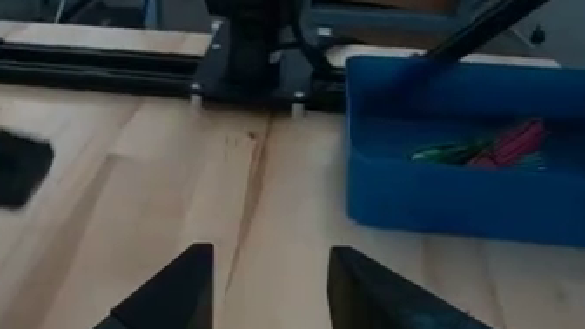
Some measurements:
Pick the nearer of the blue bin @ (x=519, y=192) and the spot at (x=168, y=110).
the blue bin @ (x=519, y=192)
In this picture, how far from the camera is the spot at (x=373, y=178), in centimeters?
~42.3cm
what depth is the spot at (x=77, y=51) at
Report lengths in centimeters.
~65.1cm
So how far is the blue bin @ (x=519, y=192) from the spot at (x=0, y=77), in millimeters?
~544mm
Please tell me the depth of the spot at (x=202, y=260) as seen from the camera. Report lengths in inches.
~3.8in
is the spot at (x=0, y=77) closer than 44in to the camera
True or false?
true
